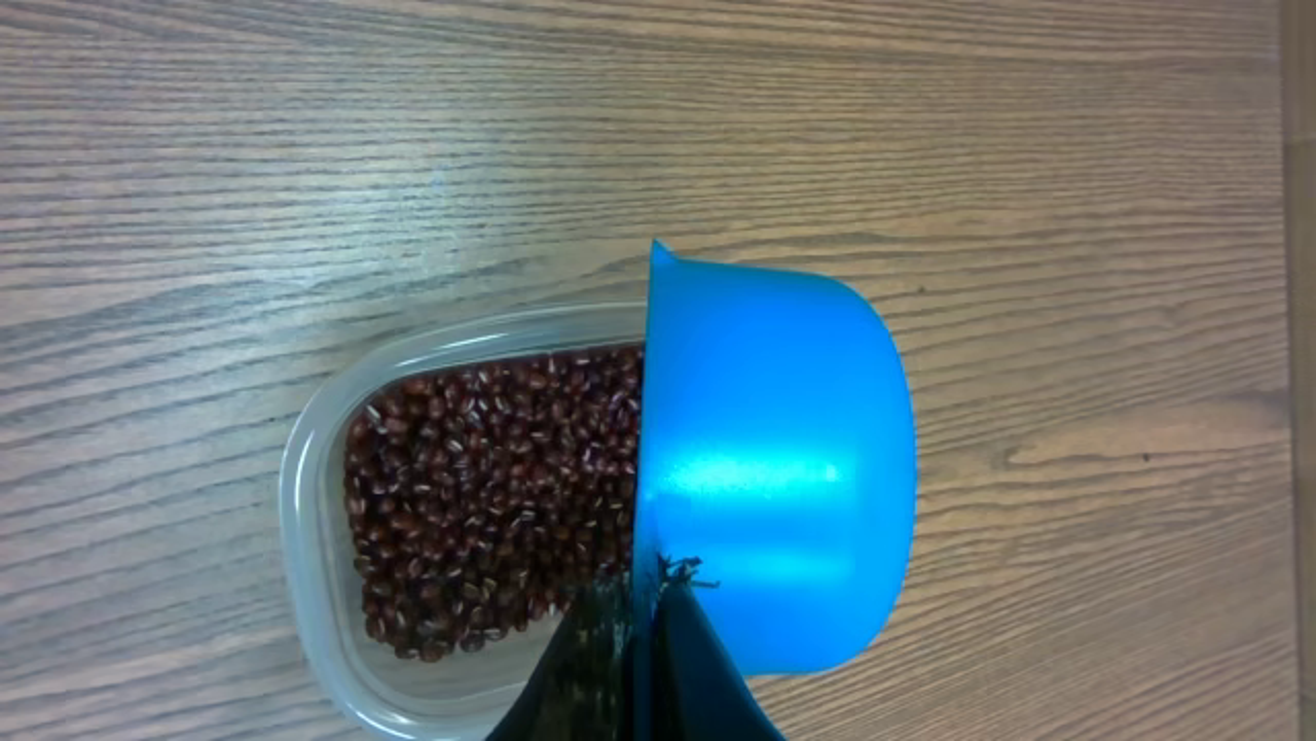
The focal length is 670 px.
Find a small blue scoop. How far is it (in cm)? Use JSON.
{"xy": [778, 414], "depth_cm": 10.3}
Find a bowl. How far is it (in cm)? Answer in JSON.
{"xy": [408, 698], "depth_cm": 18.2}
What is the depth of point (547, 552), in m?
0.217
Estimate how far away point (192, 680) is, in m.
0.222
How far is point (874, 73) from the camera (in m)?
0.311
